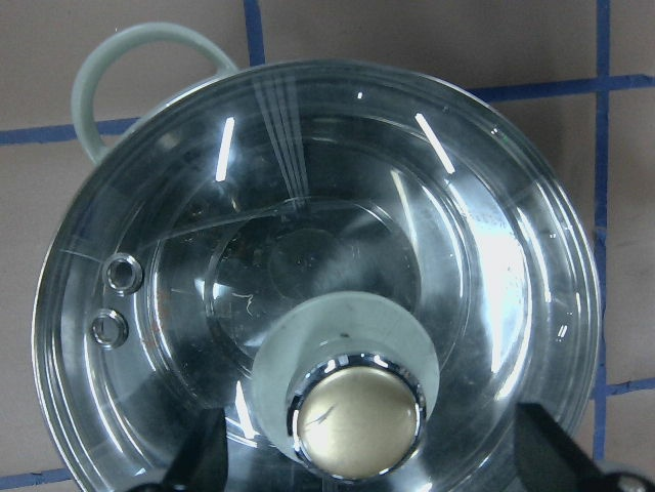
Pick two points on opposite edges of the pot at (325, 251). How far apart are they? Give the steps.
Real size ≈ 22.3 cm
Edge pixels: (47, 257), (592, 258)
Size in the image = √((592 - 47)² + (258 - 257)²) = 545 px
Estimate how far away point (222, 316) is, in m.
0.284
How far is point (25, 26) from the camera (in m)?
0.287
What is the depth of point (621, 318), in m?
0.362
